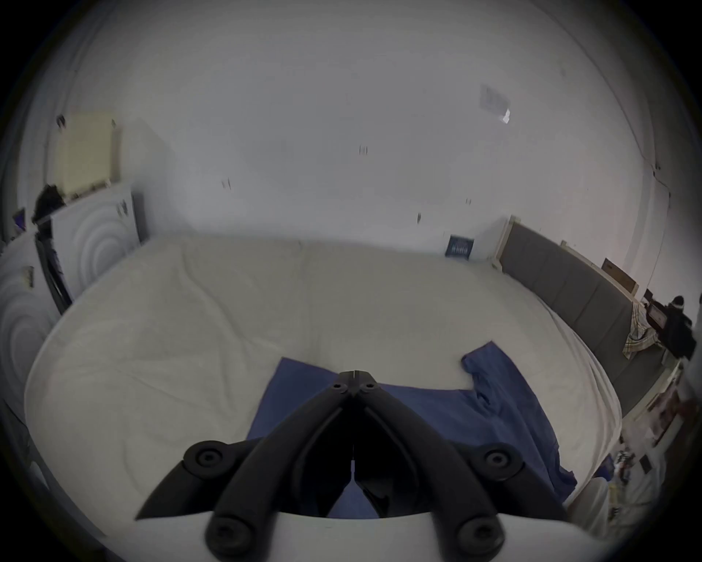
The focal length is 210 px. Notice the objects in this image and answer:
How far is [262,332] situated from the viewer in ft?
1.419

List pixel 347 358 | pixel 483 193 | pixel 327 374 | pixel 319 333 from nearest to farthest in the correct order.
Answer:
pixel 327 374, pixel 347 358, pixel 319 333, pixel 483 193

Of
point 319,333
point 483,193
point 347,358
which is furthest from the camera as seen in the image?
point 483,193

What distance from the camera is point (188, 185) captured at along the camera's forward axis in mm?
794

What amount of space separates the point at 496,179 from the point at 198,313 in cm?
146.1

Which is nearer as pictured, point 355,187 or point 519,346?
point 519,346

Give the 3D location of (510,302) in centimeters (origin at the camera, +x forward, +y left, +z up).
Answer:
(70.7, -66.7, -8.7)

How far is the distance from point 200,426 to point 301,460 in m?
0.345

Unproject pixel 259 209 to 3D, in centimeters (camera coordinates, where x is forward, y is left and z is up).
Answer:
(91.7, 45.1, 35.3)

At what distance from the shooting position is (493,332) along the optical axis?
0.545 metres

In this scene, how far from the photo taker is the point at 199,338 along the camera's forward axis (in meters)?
0.372

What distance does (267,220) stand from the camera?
94.8 cm

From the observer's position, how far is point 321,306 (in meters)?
0.551

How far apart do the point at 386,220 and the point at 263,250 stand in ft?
1.975

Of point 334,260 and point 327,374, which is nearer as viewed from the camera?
point 327,374

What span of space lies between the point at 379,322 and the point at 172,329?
0.523 m

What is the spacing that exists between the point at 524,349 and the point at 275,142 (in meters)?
1.254

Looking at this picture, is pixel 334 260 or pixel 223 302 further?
pixel 334 260

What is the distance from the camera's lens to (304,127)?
748 mm

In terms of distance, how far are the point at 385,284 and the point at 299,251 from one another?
0.372 m

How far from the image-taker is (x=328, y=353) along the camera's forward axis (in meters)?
0.419

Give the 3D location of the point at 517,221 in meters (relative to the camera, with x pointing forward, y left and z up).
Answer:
(0.945, -0.986, 0.354)

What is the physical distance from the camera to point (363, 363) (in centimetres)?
41.1
